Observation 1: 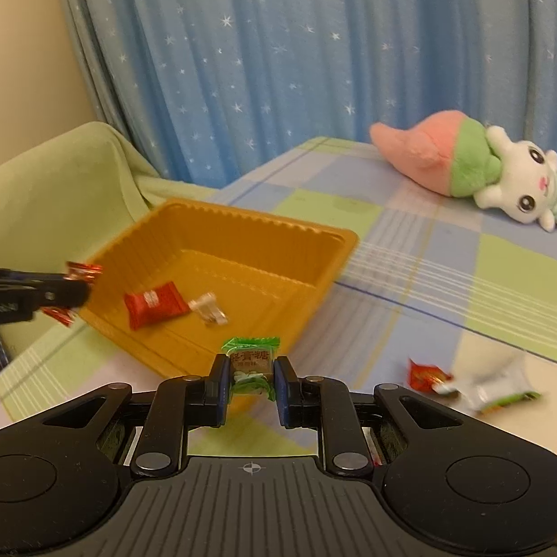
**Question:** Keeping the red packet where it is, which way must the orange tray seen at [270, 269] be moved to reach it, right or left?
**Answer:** Left

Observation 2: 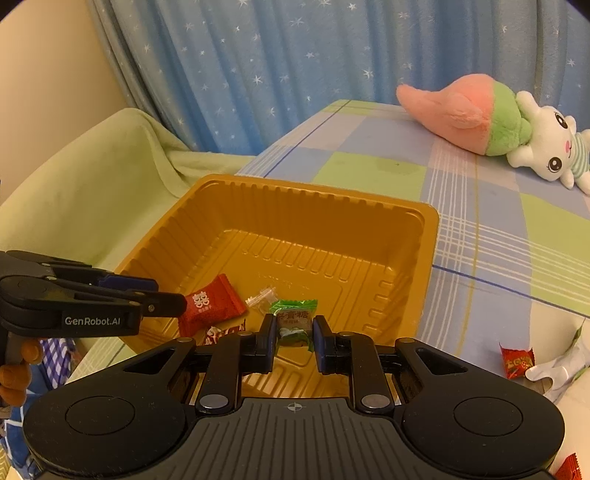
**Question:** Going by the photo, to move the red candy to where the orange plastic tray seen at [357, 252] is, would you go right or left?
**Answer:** Right

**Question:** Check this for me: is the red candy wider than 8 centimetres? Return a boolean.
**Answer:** False

